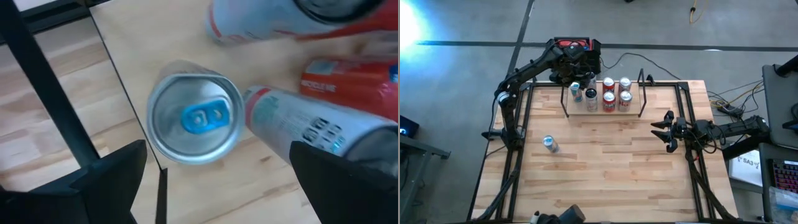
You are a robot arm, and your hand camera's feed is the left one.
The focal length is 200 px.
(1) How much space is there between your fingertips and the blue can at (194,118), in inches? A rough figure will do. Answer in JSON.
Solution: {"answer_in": 1}
